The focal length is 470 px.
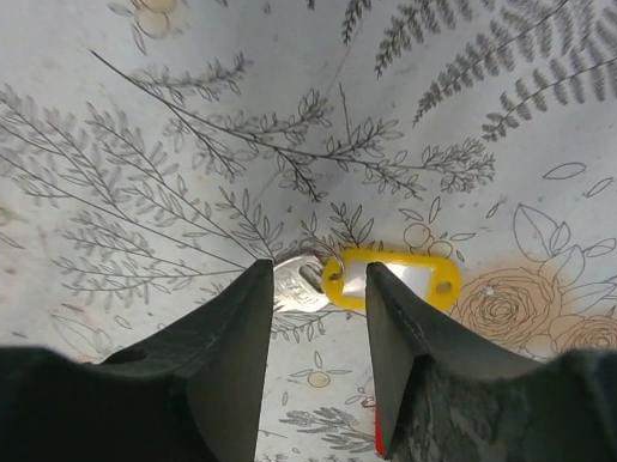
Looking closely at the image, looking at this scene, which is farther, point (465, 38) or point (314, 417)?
point (314, 417)

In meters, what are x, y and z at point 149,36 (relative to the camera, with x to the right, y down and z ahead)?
(-0.043, -0.052, 0.124)

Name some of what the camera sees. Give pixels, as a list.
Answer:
- tan-yellow key (399, 279)

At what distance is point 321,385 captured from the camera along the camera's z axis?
19.4cm

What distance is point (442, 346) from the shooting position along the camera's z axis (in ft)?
0.27

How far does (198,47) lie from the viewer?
126 mm

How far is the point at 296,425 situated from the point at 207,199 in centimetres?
11.5

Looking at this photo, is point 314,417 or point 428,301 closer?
point 428,301

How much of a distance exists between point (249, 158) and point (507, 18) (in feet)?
0.27

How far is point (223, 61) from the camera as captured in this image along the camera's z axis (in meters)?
0.13

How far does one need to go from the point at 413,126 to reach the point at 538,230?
57 millimetres

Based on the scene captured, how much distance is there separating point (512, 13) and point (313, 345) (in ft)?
0.43

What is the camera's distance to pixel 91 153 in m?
0.14

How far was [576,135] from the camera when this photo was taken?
0.14 metres

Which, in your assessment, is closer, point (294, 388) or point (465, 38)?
point (465, 38)

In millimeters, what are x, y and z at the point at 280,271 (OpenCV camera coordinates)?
(-9, 14, 164)

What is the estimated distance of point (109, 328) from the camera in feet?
0.59

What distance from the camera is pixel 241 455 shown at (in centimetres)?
9.7
